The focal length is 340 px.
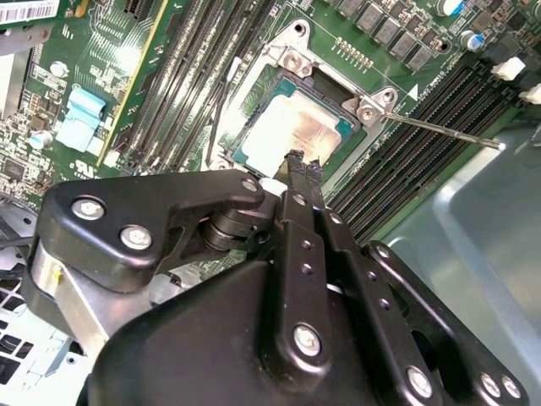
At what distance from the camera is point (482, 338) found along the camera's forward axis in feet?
0.45

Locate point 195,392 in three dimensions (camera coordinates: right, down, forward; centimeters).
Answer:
(-1.1, 2.9, 5.1)

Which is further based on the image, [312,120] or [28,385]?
[28,385]

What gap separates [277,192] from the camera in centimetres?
13.8

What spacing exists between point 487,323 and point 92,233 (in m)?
0.15

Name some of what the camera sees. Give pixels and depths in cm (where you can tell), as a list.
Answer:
- thin locking lever [440, 128]
- cpu [287, 134]: 17.7 cm

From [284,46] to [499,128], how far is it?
122mm

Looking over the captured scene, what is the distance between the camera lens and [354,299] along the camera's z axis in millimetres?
87

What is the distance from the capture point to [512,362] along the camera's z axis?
123 mm

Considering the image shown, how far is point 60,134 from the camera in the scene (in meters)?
0.18

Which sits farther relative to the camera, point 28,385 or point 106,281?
point 28,385

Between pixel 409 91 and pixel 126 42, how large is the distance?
5.63 inches

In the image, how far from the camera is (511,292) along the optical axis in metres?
0.14

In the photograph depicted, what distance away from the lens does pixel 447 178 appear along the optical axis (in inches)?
7.74

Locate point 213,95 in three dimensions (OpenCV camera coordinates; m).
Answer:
(-0.029, -0.055, 0.173)

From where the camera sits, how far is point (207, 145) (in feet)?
0.62

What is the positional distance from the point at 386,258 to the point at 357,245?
0.01 m

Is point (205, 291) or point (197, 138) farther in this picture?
point (197, 138)
